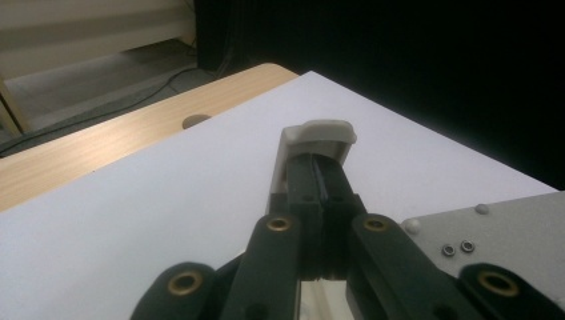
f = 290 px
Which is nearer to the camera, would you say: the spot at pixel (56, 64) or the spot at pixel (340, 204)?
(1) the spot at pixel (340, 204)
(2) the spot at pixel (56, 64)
(1)

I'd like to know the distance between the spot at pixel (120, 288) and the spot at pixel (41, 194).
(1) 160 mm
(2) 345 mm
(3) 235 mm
(1)

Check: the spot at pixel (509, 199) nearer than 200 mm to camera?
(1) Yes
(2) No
(2)

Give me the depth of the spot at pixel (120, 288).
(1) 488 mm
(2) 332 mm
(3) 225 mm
(3)

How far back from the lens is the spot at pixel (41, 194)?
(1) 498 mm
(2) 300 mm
(2)

